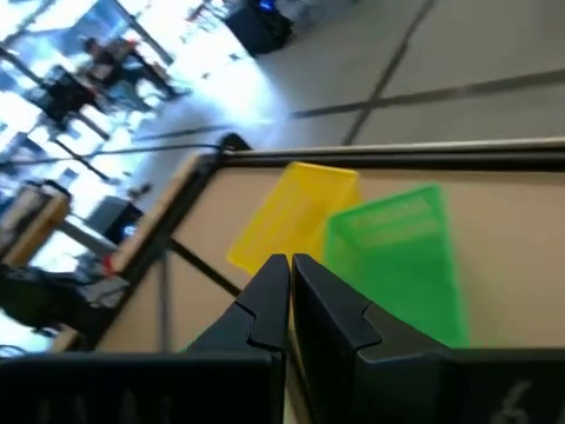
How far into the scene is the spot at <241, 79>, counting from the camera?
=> Approximately 369.8 cm.
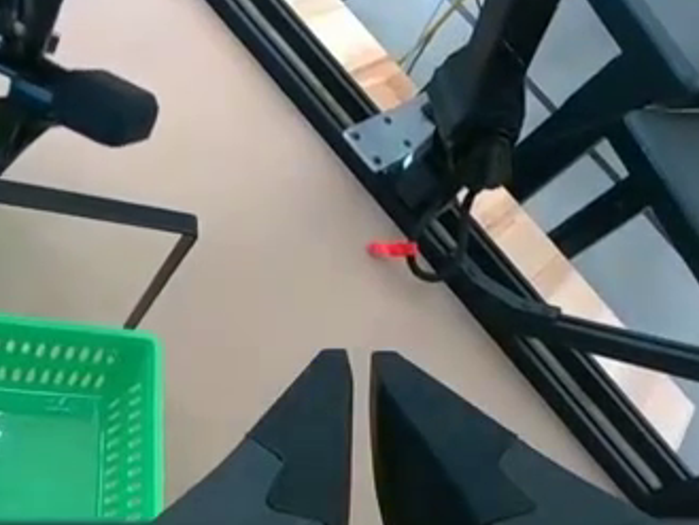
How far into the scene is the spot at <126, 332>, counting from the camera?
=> Approximately 34.9 cm.
